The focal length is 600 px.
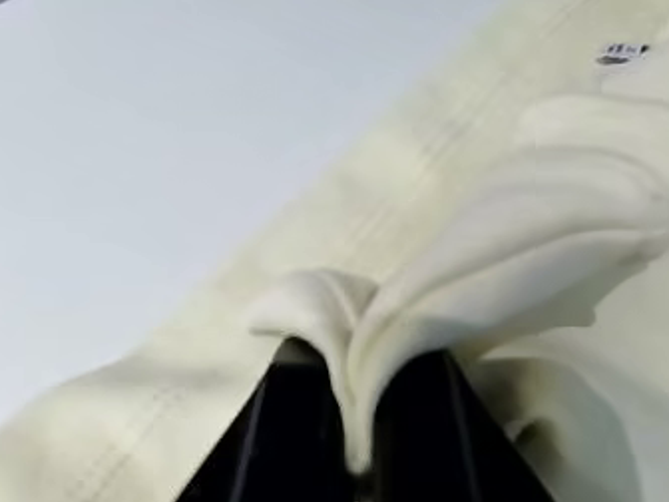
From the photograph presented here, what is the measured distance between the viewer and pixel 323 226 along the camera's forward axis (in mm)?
161

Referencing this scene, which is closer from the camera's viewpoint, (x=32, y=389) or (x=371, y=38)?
(x=32, y=389)

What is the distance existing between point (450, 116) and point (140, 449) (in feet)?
0.42

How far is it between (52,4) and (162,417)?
6.02 inches

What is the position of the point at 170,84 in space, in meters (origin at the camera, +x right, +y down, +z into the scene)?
(-0.048, -0.049, 0.196)

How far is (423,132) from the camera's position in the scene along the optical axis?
0.605 feet

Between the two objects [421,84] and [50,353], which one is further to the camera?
[421,84]

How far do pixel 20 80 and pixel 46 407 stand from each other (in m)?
0.11

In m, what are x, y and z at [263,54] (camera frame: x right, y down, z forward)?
(-0.022, -0.062, 0.206)

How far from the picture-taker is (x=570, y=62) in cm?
20.5

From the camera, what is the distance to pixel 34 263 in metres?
0.16

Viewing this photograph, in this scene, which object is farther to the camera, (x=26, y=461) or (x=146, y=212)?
(x=146, y=212)

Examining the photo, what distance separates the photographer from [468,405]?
0.216 ft

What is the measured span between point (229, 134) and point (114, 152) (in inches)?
1.23

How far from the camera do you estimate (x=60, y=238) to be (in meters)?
0.16

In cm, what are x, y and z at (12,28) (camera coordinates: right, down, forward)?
(-9.6, -6.6, 20.6)

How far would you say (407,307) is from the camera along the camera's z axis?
8.4cm

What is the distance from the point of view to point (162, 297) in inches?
5.91

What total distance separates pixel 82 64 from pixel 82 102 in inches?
0.64

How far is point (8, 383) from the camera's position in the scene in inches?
5.39

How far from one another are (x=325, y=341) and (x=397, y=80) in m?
0.14
